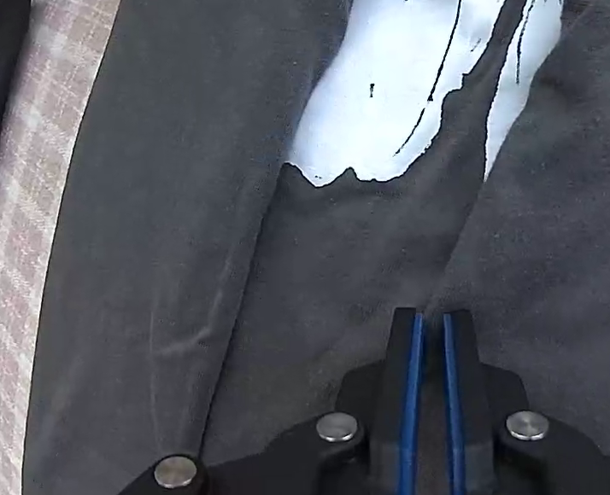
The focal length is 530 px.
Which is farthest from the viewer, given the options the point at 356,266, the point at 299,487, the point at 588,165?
the point at 356,266

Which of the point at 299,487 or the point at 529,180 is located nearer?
the point at 299,487

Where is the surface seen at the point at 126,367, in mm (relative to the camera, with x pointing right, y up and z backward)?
(-66, -44, -181)

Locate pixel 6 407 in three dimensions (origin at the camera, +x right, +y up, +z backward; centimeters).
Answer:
(-17.5, -9.3, -25.7)

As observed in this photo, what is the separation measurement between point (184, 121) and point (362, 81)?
0.201 ft

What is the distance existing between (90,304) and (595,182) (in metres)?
0.175

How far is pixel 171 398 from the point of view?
0.562 feet

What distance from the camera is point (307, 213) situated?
0.146 meters

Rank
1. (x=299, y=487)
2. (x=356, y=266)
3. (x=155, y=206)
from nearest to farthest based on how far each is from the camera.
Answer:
(x=299, y=487) < (x=356, y=266) < (x=155, y=206)

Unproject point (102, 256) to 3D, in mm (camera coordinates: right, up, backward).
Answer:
(-77, -5, -188)

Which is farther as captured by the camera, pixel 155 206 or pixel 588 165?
pixel 155 206

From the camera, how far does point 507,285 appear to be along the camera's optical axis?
0.114 m

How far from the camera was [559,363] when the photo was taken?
0.358 feet

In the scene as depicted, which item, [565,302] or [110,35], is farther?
[110,35]

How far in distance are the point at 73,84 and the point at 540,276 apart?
20.5cm

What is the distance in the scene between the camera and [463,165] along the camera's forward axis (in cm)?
12.8

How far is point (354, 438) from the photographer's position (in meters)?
0.081

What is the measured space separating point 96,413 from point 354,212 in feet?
0.442

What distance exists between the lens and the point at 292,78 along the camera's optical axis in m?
0.153

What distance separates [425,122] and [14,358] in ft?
0.783

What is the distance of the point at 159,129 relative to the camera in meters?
0.173

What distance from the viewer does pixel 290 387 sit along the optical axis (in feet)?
0.492

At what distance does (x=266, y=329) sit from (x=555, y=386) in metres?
0.082
